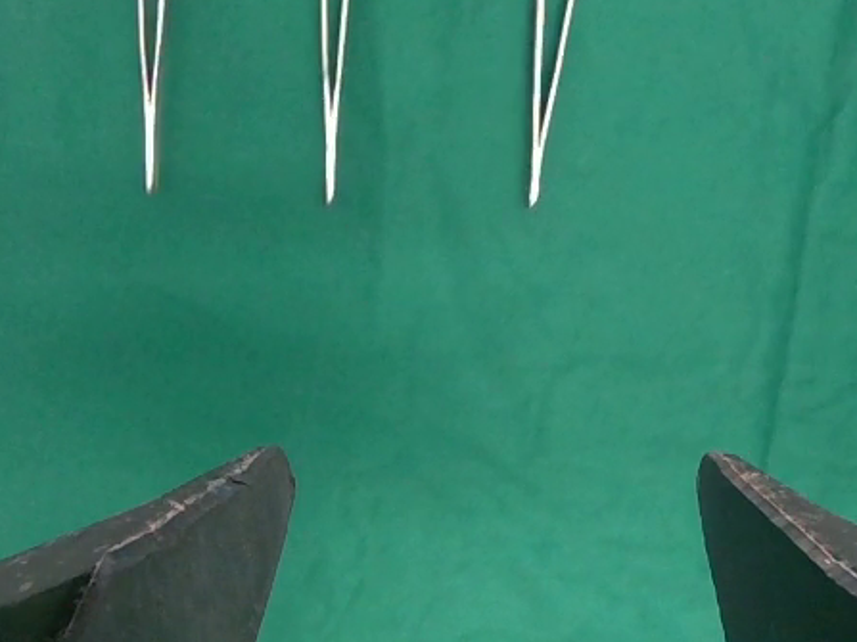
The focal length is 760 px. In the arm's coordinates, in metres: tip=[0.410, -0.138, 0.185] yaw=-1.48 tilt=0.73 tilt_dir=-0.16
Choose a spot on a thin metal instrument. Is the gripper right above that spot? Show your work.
Thin metal instrument: at (539, 158)
Where the gripper would land: (420, 353)
Gap right in the picture ≈ 0.048 m
Gap up in the picture ≈ 0.079 m
Picture right, in the arm's axes = (cos(yaw), sin(yaw)) = (cos(-1.48), sin(-1.48)) = (0.091, -0.996)
Picture up, in the arm's axes = (-sin(yaw), cos(yaw)) = (0.996, 0.091)
Move = gap right × picture right + gap up × picture up = 0.048 × (0.091, -0.996) + 0.079 × (0.996, 0.091) = (0.083, -0.041) m
Target = tip + move = (0.410, -0.138) + (0.083, -0.041) = (0.493, -0.179) m
Length of the move = √(0.083² + (-0.041)²) = 0.093 m
Lined up (within 0.02 m)? 0.093 ≥ 0.02, so no
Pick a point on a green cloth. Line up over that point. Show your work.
Green cloth: at (491, 382)
Where the gripper would land: (420, 353)
Gap right in the picture ≈ 0.029 m
Gap up in the picture ≈ -0.013 m
Picture right, in the arm's axes = (cos(yaw), sin(yaw)) = (cos(-1.48), sin(-1.48)) = (0.091, -0.996)
Picture up, in the arm's axes = (-sin(yaw), cos(yaw)) = (0.996, 0.091)
Move = gap right × picture right + gap up × picture up = 0.029 × (0.091, -0.996) + (-0.013) × (0.996, 0.091) = (-0.010, -0.030) m
Target = tip + move = (0.410, -0.138) + (-0.010, -0.030) = (0.400, -0.168) m
Length of the move = √((-0.010)² + (-0.030)²) = 0.032 m
Lined up before the move (within 0.02 m)? 0.032 ≥ 0.02, so no
